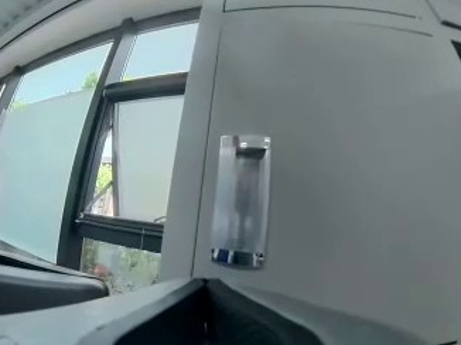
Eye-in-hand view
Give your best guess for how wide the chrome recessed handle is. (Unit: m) A grasp on the chrome recessed handle requires a jaw opening of about 0.042 m.
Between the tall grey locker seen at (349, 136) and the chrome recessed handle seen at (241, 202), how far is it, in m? As the crow flies, the chrome recessed handle to the tall grey locker is 0.108 m.
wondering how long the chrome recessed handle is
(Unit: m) The estimate for the length of the chrome recessed handle is 0.108 m.
